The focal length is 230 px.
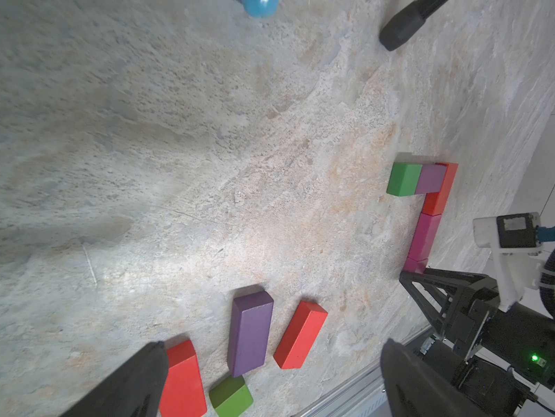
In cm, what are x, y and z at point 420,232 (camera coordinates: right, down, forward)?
(18.5, 3.0, 30.2)

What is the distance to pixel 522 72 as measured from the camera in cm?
34.2

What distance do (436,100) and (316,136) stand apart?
0.537 ft

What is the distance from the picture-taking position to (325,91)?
0.166 meters

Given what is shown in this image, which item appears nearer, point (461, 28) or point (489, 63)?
point (461, 28)

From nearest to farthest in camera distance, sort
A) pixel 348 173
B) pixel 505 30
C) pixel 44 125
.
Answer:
pixel 44 125 → pixel 348 173 → pixel 505 30

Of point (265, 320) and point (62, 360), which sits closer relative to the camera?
point (62, 360)

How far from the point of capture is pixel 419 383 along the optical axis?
0.217 feet

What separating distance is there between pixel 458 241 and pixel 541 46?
0.289 metres

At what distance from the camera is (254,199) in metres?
0.158

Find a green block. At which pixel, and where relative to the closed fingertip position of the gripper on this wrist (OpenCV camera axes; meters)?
(403, 180), offset (0.124, -0.080, 0.136)

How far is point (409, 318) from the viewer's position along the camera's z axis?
396mm

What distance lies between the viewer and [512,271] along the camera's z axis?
23.9 centimetres

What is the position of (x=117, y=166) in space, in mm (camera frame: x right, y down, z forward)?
(-76, -19, 111)

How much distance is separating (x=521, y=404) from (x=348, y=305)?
0.338 metres

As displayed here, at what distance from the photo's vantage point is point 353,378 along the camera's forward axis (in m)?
0.333

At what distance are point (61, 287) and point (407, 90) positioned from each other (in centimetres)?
28.1

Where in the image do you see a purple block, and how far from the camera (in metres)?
(430, 180), 0.258 metres

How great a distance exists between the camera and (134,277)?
0.422 feet
